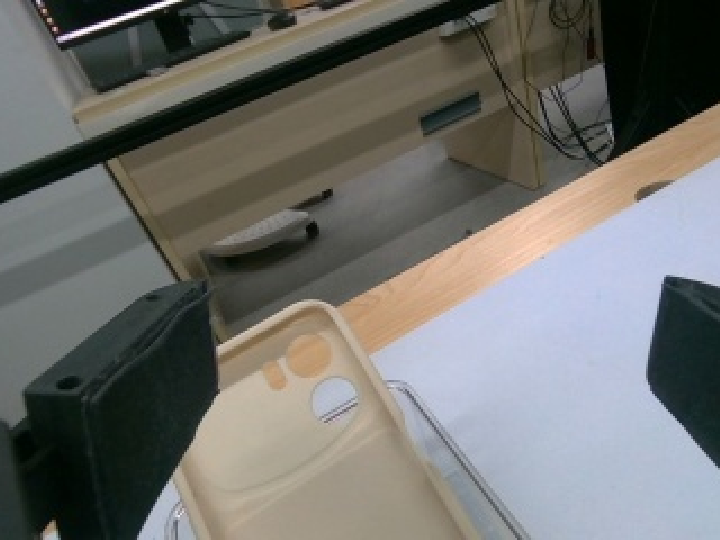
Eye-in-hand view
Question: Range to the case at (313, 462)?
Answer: 0.183m.

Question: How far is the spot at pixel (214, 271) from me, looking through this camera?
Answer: 1.967m.

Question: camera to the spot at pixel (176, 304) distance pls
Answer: 0.082m.

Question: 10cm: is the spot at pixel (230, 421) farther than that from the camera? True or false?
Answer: True.

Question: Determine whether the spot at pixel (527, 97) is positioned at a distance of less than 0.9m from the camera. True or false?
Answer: False.

